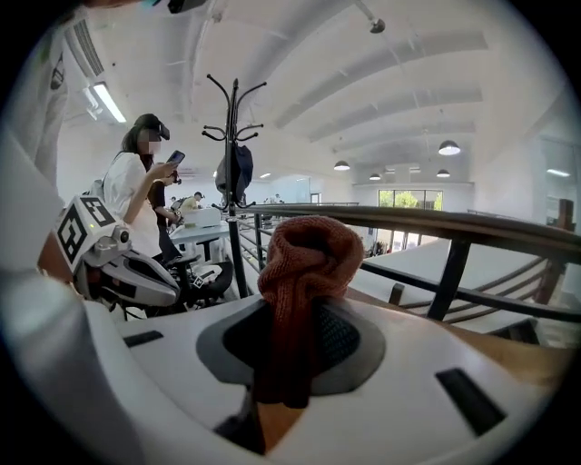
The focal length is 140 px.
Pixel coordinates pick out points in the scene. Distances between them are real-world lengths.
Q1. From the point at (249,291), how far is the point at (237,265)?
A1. 97.1 centimetres

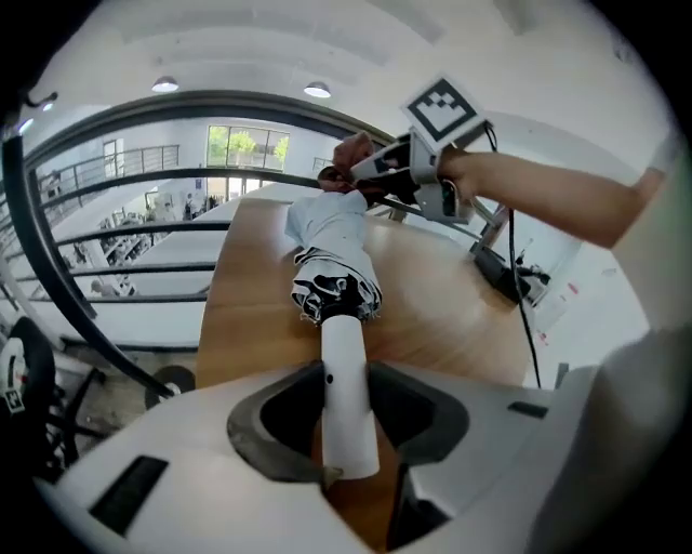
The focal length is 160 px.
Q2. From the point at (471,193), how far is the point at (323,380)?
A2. 24.9 centimetres

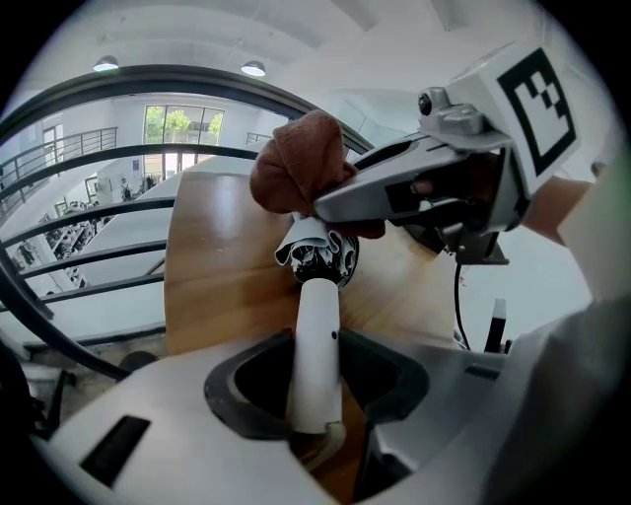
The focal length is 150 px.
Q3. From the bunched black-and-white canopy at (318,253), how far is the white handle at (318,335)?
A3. 6.2 centimetres

